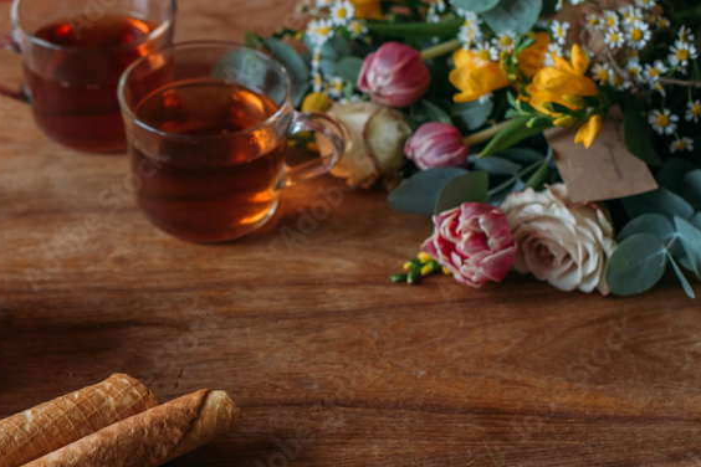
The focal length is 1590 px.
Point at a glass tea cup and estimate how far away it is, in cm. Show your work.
Pixel: (214, 137)
Edge pixels: (129, 67), (279, 191)
Span in pixels = √((279 − 129)² + (191 − 67)²) = 195 px
Physical span ≈ 10.7 cm
Depth = focal length × physical span ÷ span in pixels = 1590 × 10.7 ÷ 195 = 87.2 cm
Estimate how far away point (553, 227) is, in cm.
83.5
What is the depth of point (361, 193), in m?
0.92
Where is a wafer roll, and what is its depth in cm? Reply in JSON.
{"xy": [4, 446], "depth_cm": 72.2}
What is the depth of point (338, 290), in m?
0.85
